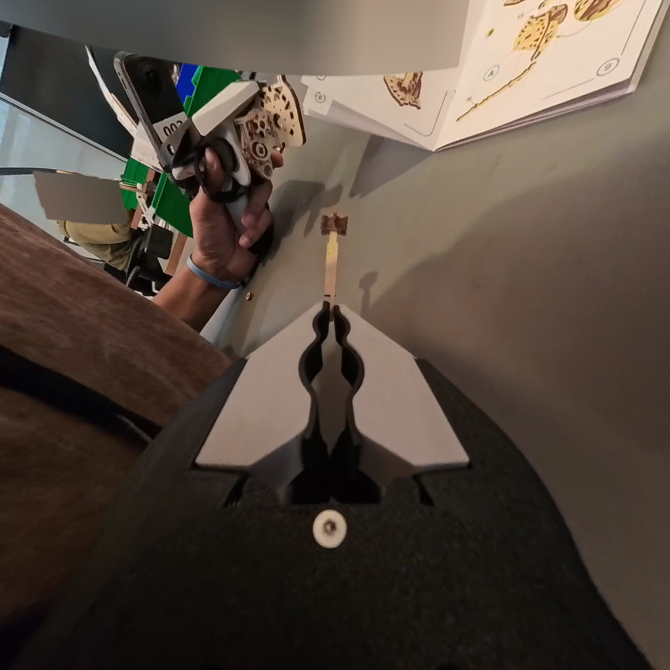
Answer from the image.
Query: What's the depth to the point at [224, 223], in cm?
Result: 30.6 centimetres
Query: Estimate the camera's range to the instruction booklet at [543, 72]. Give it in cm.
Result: 13.5 centimetres
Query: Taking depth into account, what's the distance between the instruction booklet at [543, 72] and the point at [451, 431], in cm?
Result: 17.8 centimetres
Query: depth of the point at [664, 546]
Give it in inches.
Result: 3.1 inches
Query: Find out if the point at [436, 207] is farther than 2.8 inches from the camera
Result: Yes
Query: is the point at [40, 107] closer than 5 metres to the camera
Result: Yes
